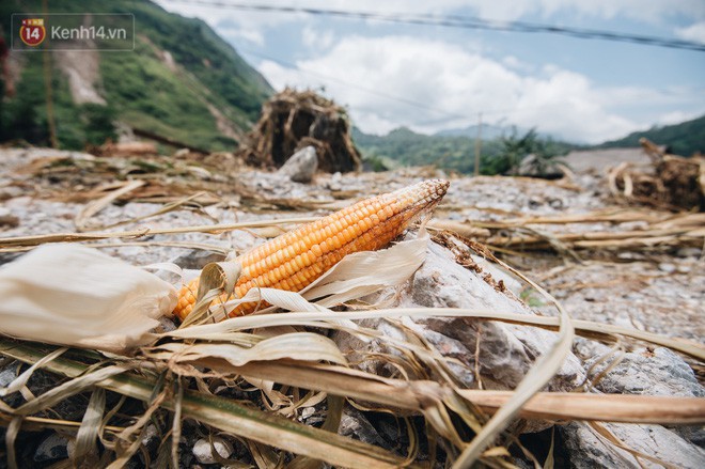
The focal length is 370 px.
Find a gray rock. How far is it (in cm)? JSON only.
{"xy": [467, 332], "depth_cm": 19.9}
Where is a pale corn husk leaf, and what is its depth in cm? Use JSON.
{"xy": [255, 352], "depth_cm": 18.6}
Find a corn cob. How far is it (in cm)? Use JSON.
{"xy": [324, 244], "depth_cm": 22.3}
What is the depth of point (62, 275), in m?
0.179
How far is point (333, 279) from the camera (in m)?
0.224
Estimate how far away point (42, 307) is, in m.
0.180
